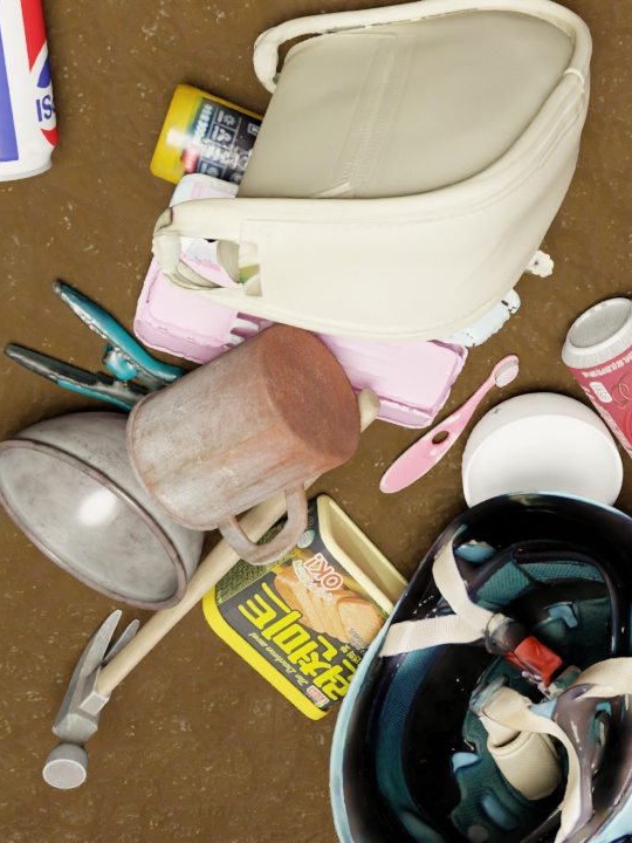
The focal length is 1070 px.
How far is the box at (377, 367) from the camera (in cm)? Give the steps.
Edge pixels: (169, 202), (509, 316)
True span: about 21.5 cm
Span in the image = sqrt((509 - 169)^2 + (316 - 202)^2) = 359 px
Distance from the camera = focal length * true span / span in the image = 1070 * 21.5 / 359 = 64.1 cm
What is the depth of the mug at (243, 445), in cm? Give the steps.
Edge pixels: (159, 506), (358, 394)
True span: about 13.1 cm
Span in the image = sqrt((358 - 159)^2 + (506 - 394)^2) = 228 px
Distance from the camera = focal length * true span / span in the image = 1070 * 13.1 / 228 = 61.5 cm
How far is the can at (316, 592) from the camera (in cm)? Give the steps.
Edge pixels: (374, 544), (251, 667)
True span: about 12.3 cm
Span in the image = sqrt((374 - 251)^2 + (667 - 544)^2) = 174 px
Distance from the camera = focal length * true span / span in the image = 1070 * 12.3 / 174 = 75.6 cm
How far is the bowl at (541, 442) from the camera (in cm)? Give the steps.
Edge pixels: (461, 456), (622, 457)
True span: about 10.8 cm
Span in the image = sqrt((622 - 461)^2 + (457 - 456)^2) = 161 px
Distance from the camera = focal length * true span / span in the image = 1070 * 10.8 / 161 = 71.8 cm
